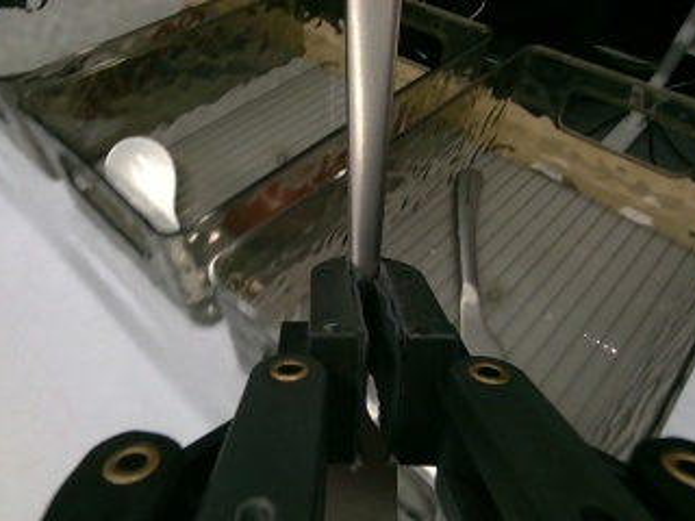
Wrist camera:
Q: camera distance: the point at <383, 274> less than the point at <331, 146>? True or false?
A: True.
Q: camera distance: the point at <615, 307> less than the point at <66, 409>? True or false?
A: False.
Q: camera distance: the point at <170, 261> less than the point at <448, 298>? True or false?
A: True.
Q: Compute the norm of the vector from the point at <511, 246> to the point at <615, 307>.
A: approx 6 cm
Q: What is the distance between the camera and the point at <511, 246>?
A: Depth: 30 cm.
